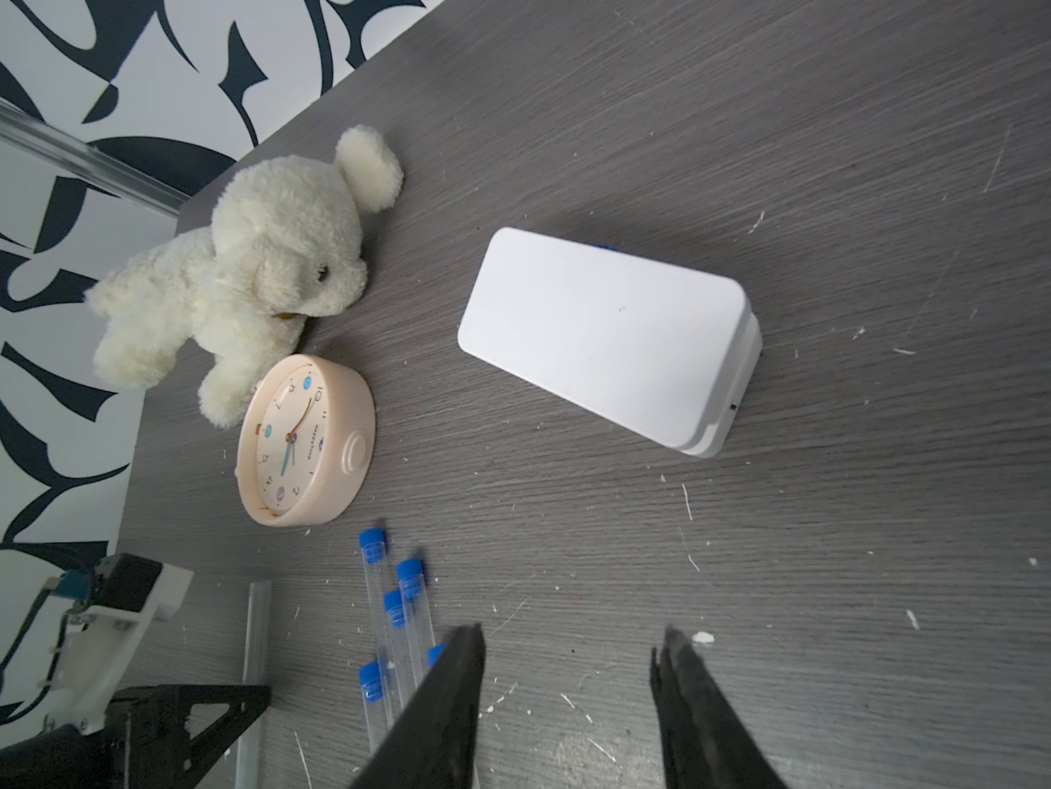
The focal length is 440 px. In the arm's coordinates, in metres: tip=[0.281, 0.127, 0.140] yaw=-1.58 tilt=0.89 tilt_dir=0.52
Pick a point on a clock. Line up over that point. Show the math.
Clock: pixel (306, 438)
Spot straight below the gripper: (736, 584)
Offset right in the image ≈ -0.295 m
Offset up in the image ≈ 0.080 m
Image right, in the arm's axes = (cos(yaw), sin(yaw)) = (cos(-1.58), sin(-1.58)) = (-0.009, -1.000)
Image up, in the arm's axes = (-sin(yaw), cos(yaw)) = (1.000, -0.009)
Move = offset right × image right + offset up × image up = -0.295 × (-0.009, -1.000) + 0.080 × (1.000, -0.009) = (0.083, 0.294) m
Goal = tip + move = (0.281, 0.127) + (0.083, 0.294) = (0.364, 0.421) m
Length of the move = √(0.083² + 0.294²) = 0.305 m
Lined up before the move (within 0.02 m)? 0.305 ≥ 0.02, so no
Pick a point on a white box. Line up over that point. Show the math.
White box: pixel (633, 334)
Spot straight below the gripper: (736, 584)
Offset right in the image ≈ -0.020 m
Offset up in the image ≈ 0.096 m
Image right, in the arm's axes = (cos(yaw), sin(yaw)) = (cos(-1.58), sin(-1.58)) = (-0.009, -1.000)
Image up, in the arm's axes = (-sin(yaw), cos(yaw)) = (1.000, -0.009)
Move = offset right × image right + offset up × image up = -0.020 × (-0.009, -1.000) + 0.096 × (1.000, -0.009) = (0.096, 0.019) m
Goal = tip + move = (0.281, 0.127) + (0.096, 0.019) = (0.377, 0.146) m
Length of the move = √(0.096² + 0.019²) = 0.098 m
Lined up before the move (within 0.02 m)? 0.098 ≥ 0.02, so no
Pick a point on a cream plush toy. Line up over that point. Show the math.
Cream plush toy: pixel (231, 286)
Spot straight below the gripper: (736, 584)
Offset right in the image ≈ -0.287 m
Offset up in the image ≈ 0.165 m
Image right, in the arm's axes = (cos(yaw), sin(yaw)) = (cos(-1.58), sin(-1.58)) = (-0.009, -1.000)
Image up, in the arm's axes = (-sin(yaw), cos(yaw)) = (1.000, -0.009)
Move = offset right × image right + offset up × image up = -0.287 × (-0.009, -1.000) + 0.165 × (1.000, -0.009) = (0.168, 0.286) m
Goal = tip + move = (0.281, 0.127) + (0.168, 0.286) = (0.449, 0.413) m
Length of the move = √(0.168² + 0.286²) = 0.332 m
Lined up before the move (within 0.02 m)? 0.332 ≥ 0.02, so no
